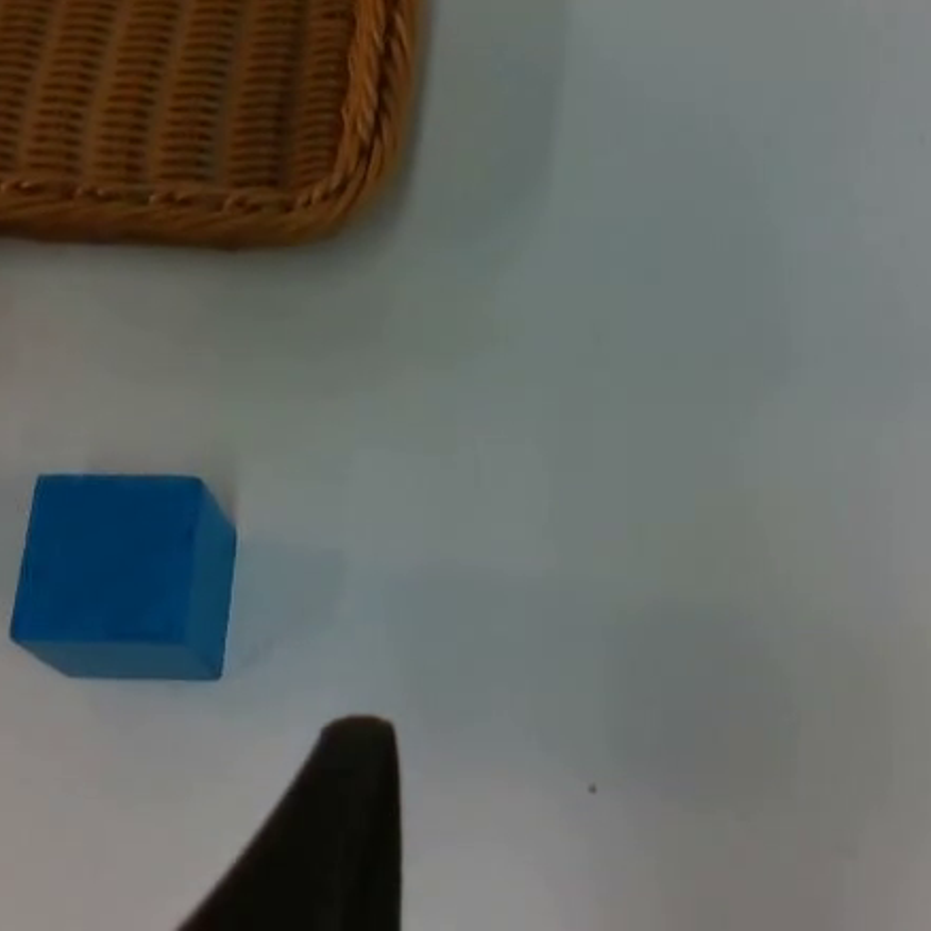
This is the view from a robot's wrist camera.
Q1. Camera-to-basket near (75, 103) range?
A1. ~47.5 cm

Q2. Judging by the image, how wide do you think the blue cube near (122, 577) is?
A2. ~6.5 cm

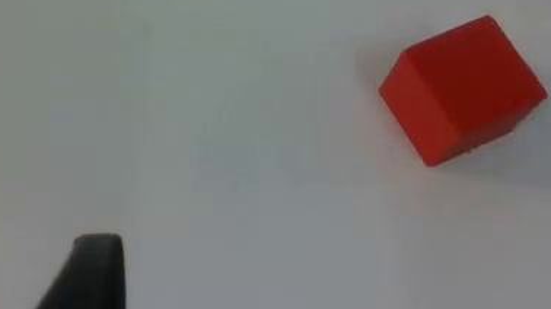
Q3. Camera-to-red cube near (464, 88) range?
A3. ~41.5 cm

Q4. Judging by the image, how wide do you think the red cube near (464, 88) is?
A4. ~6.6 cm

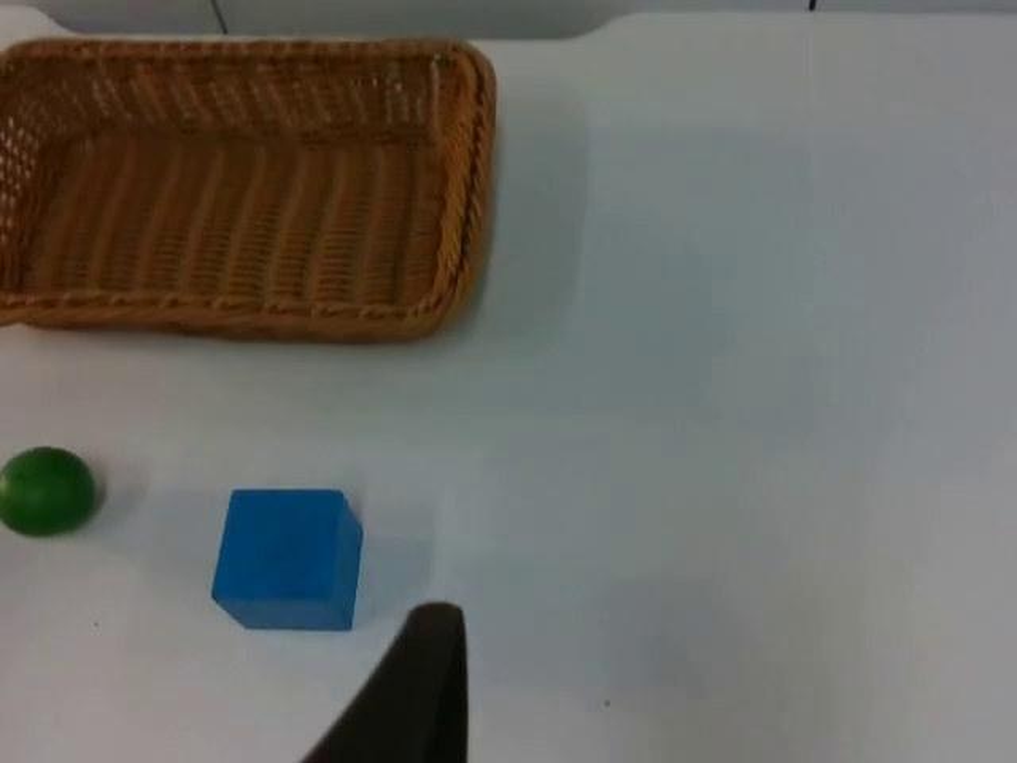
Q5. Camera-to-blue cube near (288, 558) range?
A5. ~40.3 cm

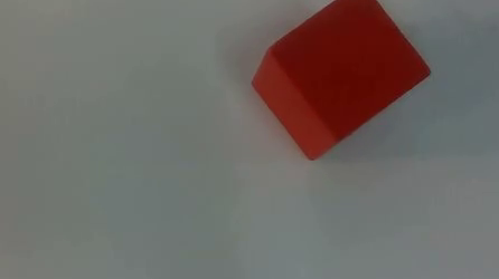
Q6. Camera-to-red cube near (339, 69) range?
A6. ~28.2 cm

